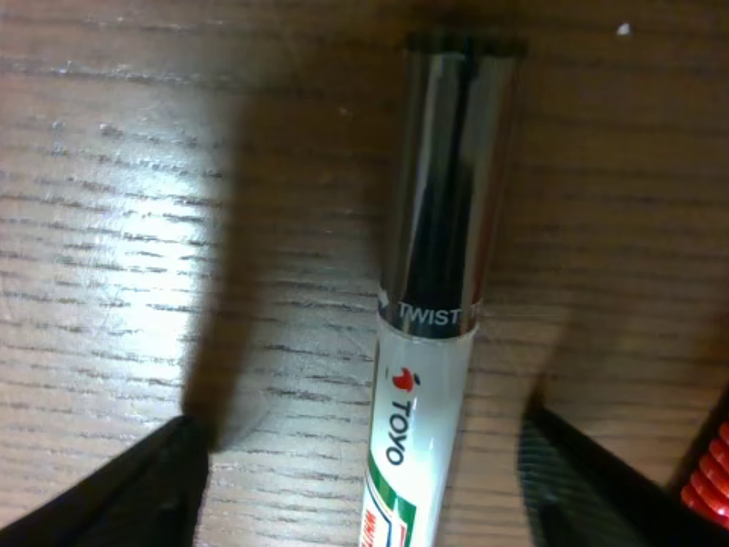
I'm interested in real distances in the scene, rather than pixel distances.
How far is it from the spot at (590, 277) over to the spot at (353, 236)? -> 3.9 cm
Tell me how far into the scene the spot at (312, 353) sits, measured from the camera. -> 8.8 cm
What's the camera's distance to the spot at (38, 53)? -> 6.6 cm
